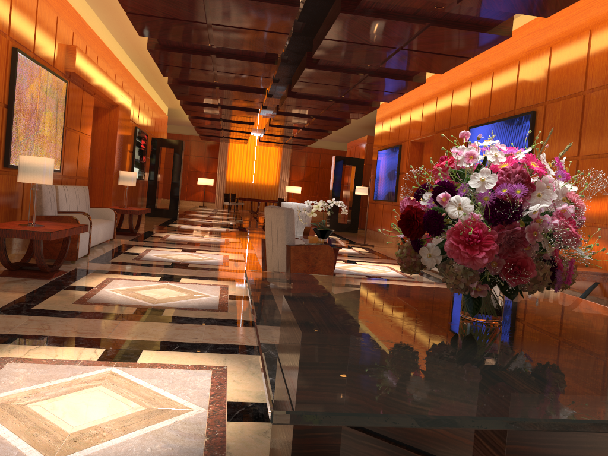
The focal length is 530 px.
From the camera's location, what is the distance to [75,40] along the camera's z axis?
8740 mm

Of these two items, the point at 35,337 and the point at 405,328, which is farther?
the point at 35,337

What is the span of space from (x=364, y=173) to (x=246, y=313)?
49.8 feet

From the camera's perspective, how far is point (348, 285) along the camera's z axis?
229 centimetres

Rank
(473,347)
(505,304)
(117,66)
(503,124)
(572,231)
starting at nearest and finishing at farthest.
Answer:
(473,347)
(572,231)
(505,304)
(503,124)
(117,66)

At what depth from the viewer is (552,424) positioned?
3.21ft

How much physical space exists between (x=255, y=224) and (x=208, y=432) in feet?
48.8

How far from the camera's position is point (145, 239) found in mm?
10059

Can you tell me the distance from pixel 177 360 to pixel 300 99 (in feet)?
30.7

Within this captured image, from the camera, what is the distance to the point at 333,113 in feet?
44.4

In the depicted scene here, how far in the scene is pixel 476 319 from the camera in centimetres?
177

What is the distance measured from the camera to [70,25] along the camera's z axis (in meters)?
8.51

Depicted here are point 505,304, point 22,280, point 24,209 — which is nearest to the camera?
point 505,304

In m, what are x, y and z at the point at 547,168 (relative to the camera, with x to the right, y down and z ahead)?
(0.75, -0.12, 1.62)

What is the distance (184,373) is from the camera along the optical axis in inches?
123

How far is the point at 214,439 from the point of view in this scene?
7.71 feet

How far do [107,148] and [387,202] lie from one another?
7.09 metres

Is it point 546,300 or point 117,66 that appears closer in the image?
point 546,300

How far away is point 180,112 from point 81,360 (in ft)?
67.2

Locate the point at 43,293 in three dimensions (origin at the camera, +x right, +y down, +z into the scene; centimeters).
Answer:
(-242, 80, 488)

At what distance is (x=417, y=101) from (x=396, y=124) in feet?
4.69

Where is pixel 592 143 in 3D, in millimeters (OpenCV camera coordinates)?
(3401, -741, 6194)
